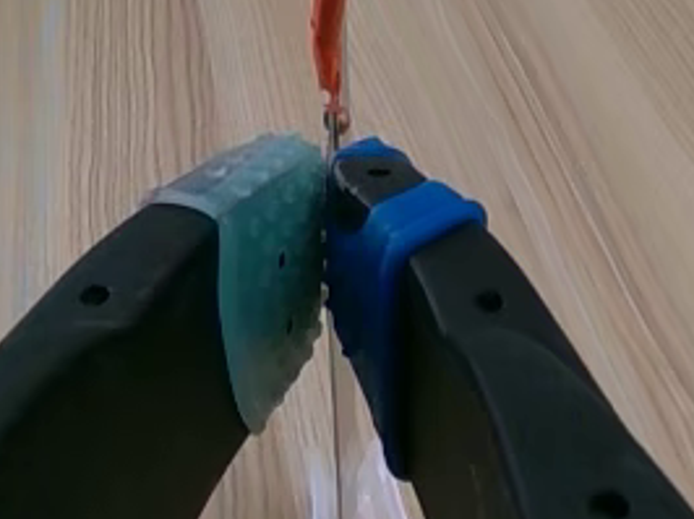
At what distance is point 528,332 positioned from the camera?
84 mm

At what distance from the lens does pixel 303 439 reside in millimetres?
437

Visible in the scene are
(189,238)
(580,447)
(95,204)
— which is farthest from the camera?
(95,204)

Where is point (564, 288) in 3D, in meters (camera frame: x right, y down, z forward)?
(0.105, 0.013, 0.491)

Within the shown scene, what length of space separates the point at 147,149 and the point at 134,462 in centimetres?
47.1

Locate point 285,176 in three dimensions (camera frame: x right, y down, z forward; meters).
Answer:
(-0.007, -0.009, 0.112)

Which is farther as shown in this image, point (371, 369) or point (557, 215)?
point (557, 215)

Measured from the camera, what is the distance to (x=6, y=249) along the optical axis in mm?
500

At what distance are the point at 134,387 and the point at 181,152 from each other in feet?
1.537

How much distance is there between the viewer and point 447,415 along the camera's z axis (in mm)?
88

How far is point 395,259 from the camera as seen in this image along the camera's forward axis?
0.326 ft

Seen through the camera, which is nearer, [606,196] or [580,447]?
[580,447]

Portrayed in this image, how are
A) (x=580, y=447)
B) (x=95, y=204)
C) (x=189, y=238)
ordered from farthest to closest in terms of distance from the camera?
(x=95, y=204) > (x=189, y=238) > (x=580, y=447)

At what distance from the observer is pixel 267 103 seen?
573mm

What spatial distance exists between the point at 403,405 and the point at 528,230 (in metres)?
0.418

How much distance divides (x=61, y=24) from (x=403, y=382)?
56.1cm

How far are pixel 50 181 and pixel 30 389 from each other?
473 mm

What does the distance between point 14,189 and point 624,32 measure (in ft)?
1.223

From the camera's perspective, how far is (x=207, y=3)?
632 millimetres

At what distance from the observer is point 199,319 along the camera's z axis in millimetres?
98

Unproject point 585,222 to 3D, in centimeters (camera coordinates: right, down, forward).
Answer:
(12.3, -1.9, 51.9)

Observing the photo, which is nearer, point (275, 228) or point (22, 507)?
point (22, 507)

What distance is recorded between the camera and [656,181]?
53.9 cm
